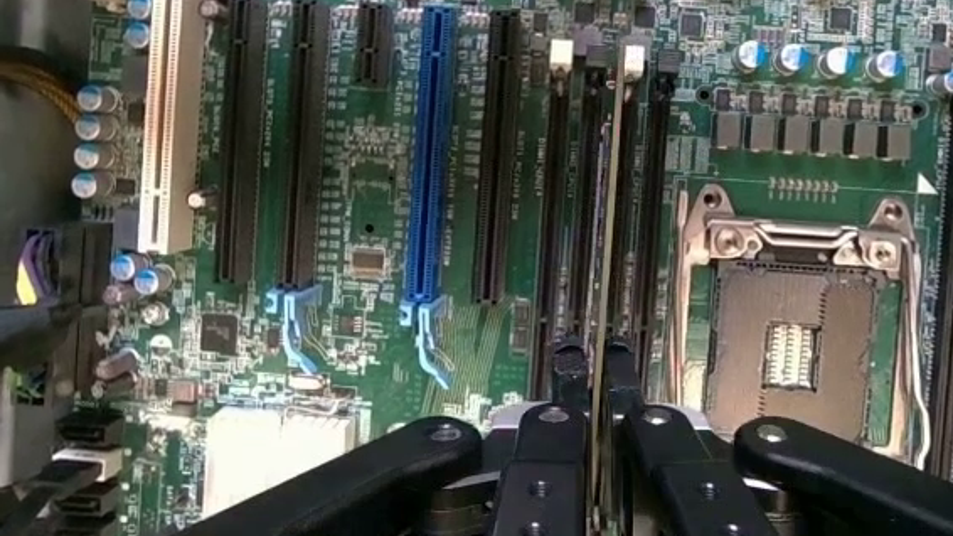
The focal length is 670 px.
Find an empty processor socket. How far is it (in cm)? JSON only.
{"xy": [792, 337], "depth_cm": 20.5}
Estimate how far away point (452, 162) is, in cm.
21.0
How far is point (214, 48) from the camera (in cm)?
21.1
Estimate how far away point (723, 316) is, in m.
0.205
